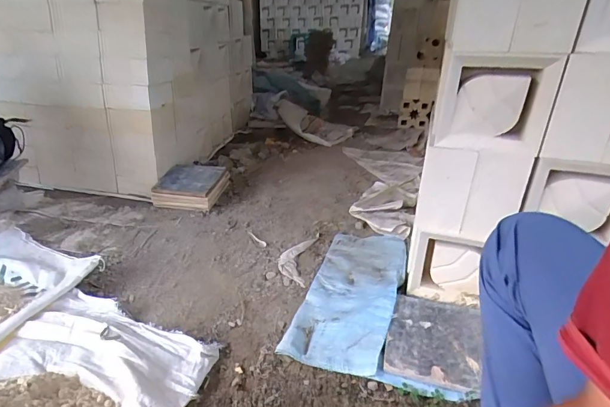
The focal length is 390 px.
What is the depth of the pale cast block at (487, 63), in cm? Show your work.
Endpoints: (435, 101), (554, 101)
Physical size ≈ 25.9 cm
Apparent size = 554 − 435 = 119 px
Depth = focal length × physical size ÷ apparent size = 390 × 25.9 ÷ 119 = 84.9 cm
